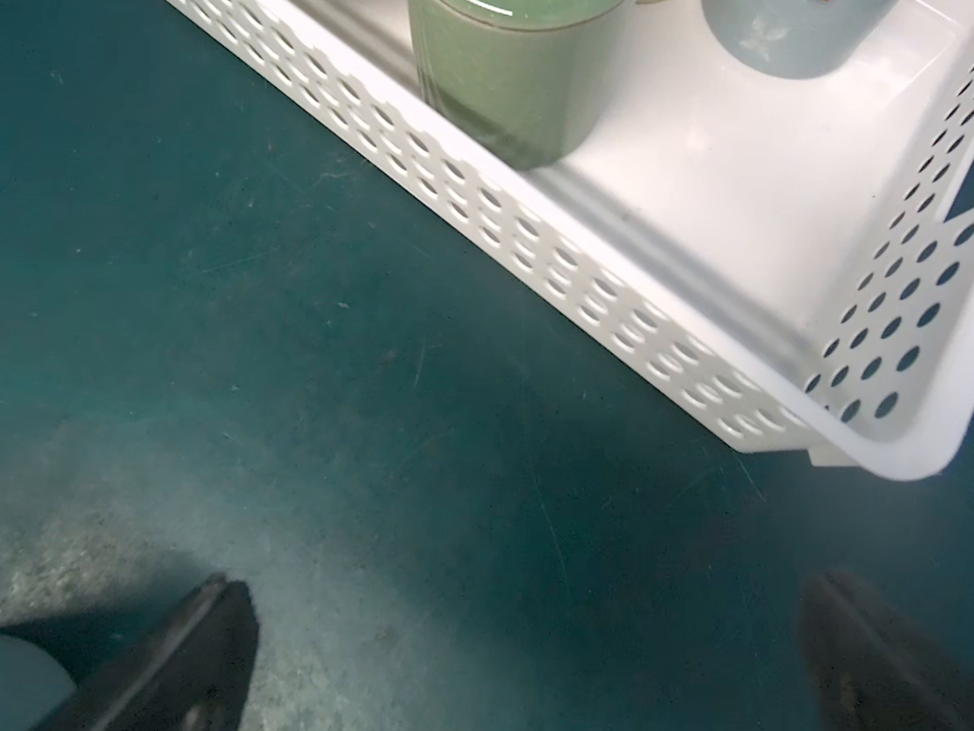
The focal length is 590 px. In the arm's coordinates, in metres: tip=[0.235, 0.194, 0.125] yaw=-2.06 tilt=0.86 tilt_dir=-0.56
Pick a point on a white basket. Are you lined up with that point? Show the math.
White basket: at (747, 236)
Going straight down, the gripper lands at: (488, 588)
Gap right in the picture ≈ 0.110 m
Gap up in the picture ≈ 0.130 m
Picture right, in the arm's axes = (cos(yaw), sin(yaw)) = (cos(-2.06), sin(-2.06)) = (-0.470, -0.883)
Picture up, in the arm's axes = (-sin(yaw), cos(yaw)) = (0.883, -0.470)
Move = gap right × picture right + gap up × picture up = 0.110 × (-0.470, -0.883) + 0.130 × (0.883, -0.470) = (0.063, -0.158) m
New position = tip + move = (0.235, 0.194) + (0.063, -0.158) = (0.298, 0.036) m
Length of the move = √(0.063² + (-0.158)²) = 0.170 m
Lined up (within 0.02 m)? 0.170 ≥ 0.02, so no
